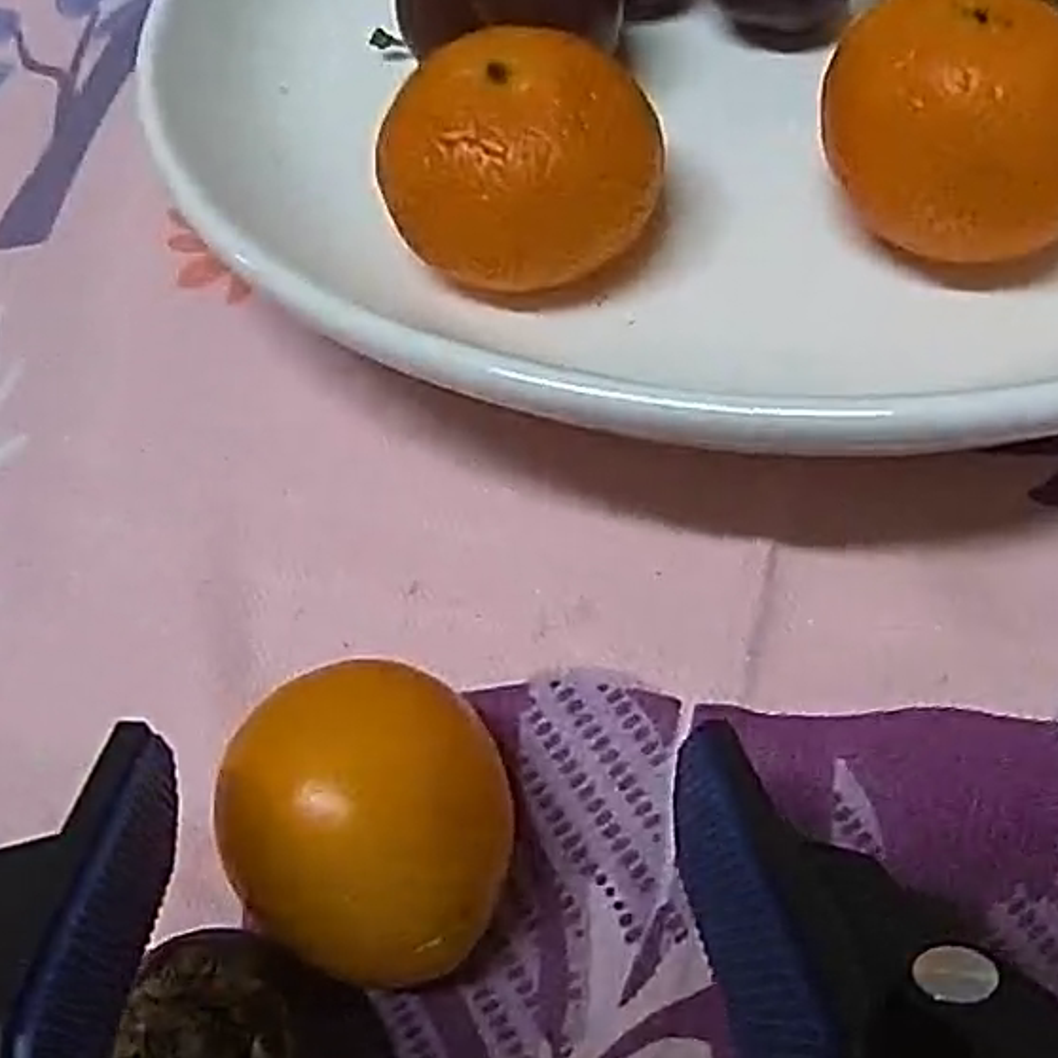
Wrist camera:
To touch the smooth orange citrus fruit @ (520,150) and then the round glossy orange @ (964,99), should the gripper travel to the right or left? right
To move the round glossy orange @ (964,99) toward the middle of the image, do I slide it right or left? left
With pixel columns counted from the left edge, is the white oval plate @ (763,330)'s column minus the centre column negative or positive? positive
